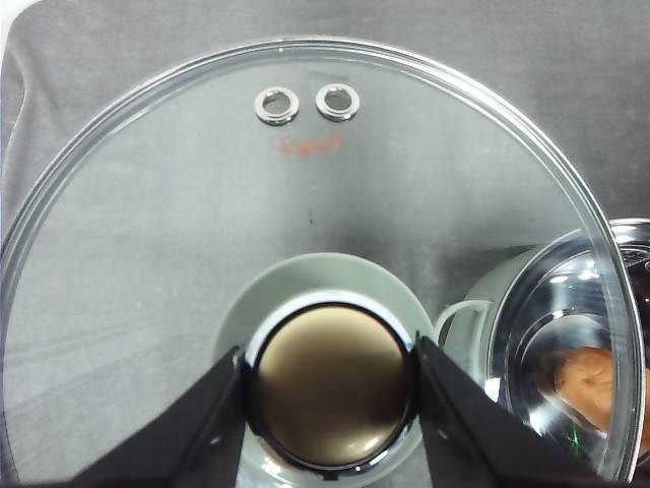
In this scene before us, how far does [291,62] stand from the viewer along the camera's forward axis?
17.2 centimetres

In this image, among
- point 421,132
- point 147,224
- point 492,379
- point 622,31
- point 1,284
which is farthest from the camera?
point 622,31

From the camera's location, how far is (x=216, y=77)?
168mm

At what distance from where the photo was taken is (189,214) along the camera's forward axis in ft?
1.61

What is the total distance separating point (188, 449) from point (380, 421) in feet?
0.16

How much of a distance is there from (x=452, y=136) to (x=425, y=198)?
8.1 cm

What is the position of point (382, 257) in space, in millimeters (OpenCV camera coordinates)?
(46, 15, 479)

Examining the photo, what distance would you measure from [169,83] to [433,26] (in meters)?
0.48

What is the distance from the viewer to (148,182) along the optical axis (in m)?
0.50

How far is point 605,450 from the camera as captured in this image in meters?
0.17

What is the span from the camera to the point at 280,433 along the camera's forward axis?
0.11 metres

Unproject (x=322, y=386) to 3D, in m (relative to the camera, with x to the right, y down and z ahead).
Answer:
(-0.004, 0.034, 0.110)

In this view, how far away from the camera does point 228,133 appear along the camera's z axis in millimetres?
519

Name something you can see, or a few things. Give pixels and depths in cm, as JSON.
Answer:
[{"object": "potato", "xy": [595, 381], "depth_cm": 35.3}]

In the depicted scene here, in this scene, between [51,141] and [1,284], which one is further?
[51,141]

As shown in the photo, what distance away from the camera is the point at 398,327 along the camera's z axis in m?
0.12

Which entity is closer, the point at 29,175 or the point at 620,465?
the point at 620,465

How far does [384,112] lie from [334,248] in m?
0.18
